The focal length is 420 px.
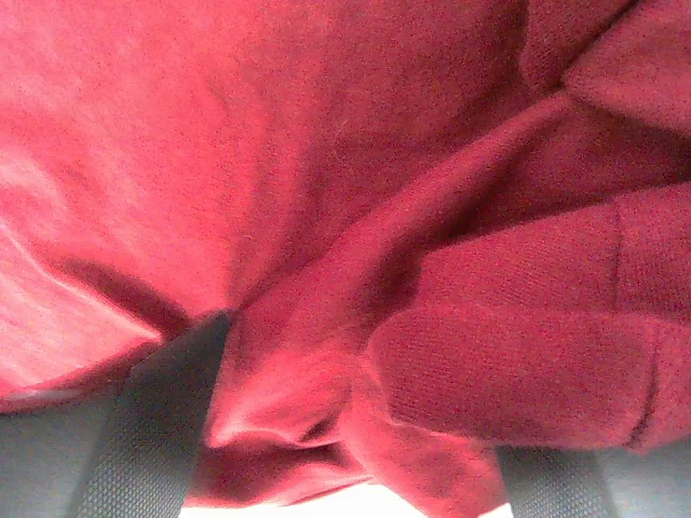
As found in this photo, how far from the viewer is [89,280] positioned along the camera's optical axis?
142 mm

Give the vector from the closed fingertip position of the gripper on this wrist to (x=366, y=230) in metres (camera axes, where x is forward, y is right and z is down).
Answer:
(-0.026, 0.006, -0.026)

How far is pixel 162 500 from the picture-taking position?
10.0 centimetres

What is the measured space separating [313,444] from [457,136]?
4.69 inches

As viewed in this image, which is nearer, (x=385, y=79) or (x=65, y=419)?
(x=65, y=419)

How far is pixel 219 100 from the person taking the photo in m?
0.118

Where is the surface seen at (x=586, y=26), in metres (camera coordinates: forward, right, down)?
(0.104, 0.059, -0.059)

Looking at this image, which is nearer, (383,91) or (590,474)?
(590,474)

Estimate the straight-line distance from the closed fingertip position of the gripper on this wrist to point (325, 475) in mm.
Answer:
75

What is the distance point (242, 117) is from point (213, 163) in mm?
17

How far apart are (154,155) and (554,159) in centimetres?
11.5

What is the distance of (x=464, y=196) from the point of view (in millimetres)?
114

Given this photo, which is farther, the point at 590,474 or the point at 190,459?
the point at 190,459

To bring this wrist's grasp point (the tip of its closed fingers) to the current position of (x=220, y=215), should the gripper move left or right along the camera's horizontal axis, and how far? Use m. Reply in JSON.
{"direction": "left", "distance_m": 0.040}

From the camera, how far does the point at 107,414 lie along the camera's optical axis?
0.078m

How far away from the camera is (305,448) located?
17.1cm

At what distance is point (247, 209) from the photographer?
0.133 metres

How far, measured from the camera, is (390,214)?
0.120 m

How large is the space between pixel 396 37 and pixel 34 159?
11.3 cm

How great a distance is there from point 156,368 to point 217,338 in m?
0.040

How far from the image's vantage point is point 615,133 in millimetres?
110

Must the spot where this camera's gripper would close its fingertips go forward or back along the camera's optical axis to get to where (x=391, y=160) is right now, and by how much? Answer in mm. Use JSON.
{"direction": "back", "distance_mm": 24}

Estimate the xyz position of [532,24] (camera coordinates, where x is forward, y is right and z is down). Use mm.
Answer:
(105, 46, -60)

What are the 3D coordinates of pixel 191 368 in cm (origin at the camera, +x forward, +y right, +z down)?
(11.7, -4.4, 3.0)

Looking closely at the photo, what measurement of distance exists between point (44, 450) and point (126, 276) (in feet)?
0.300
